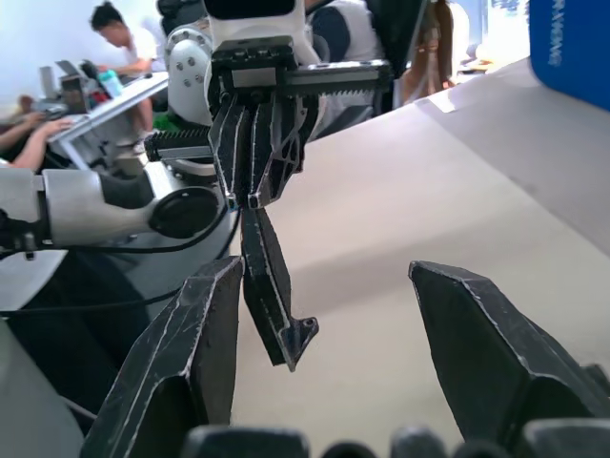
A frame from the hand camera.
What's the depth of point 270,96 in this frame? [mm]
159 millimeters
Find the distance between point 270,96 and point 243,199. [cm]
6.1 centimeters
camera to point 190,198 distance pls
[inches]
12.6 inches
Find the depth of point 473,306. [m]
0.071 meters
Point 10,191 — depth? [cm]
26.9 centimeters
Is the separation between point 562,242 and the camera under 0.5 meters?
Yes
